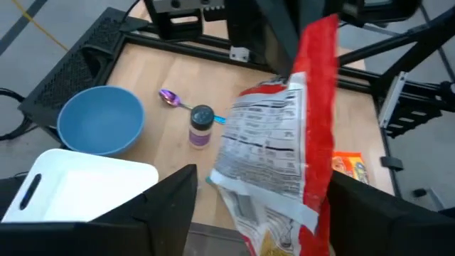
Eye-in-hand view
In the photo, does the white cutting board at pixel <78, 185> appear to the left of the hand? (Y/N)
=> Y
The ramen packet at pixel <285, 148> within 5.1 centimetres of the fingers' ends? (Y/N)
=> Y
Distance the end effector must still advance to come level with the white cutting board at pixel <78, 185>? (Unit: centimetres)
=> 26.9
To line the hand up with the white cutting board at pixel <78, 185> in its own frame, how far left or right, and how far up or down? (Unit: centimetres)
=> left 29.3, down 18.8
